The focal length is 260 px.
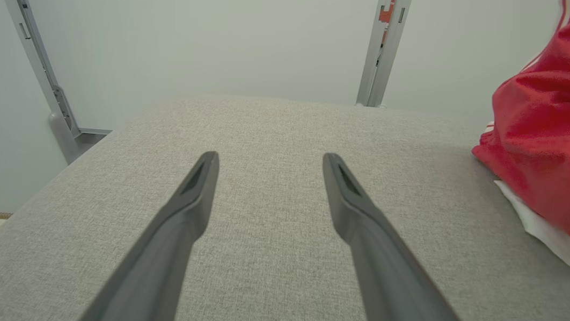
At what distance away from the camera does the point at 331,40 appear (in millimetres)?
688

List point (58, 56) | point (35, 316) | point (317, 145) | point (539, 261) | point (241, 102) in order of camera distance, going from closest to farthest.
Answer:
point (35, 316)
point (539, 261)
point (317, 145)
point (241, 102)
point (58, 56)

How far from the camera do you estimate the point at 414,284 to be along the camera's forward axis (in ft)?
0.197

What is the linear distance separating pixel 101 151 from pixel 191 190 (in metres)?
0.318

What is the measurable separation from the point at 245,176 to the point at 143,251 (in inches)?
8.55

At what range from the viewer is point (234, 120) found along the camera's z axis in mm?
381

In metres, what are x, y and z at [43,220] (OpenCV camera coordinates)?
(-0.228, 0.057, 0.226)

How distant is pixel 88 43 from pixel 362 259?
0.943 m

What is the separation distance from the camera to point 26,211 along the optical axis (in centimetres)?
24.0

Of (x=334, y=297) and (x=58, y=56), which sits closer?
(x=334, y=297)

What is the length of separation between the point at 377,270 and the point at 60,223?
0.280m

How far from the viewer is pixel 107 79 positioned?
0.764 m

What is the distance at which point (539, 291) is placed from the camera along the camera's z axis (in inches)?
8.03

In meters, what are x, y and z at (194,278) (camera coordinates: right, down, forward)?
(-0.068, 0.088, 0.194)

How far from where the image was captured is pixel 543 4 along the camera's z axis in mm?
617

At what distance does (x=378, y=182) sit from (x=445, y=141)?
150mm

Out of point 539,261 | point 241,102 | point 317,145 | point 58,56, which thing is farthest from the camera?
point 58,56

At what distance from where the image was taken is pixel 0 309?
0.541 feet

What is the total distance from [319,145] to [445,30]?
57.6 centimetres

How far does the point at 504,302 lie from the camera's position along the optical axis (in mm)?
197

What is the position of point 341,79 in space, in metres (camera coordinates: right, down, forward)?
(0.159, -0.231, 0.749)

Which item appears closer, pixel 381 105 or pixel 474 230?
pixel 474 230

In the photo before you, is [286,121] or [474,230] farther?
[286,121]
